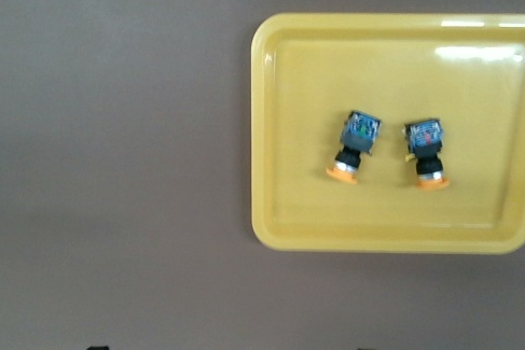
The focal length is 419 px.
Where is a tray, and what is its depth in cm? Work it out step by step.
Pixel: (284, 207)
Opposite edges: (409, 252), (411, 14)
Span in the image = sqrt((411 - 409)**2 + (252 - 14)**2) = 238 px
Physical span ~ 26.6 cm
Distance from the camera = focal length * physical span / span in the image = 419 * 26.6 / 238 = 46.8 cm
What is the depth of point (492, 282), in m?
0.53
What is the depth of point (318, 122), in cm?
48.8
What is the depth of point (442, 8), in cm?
44.7
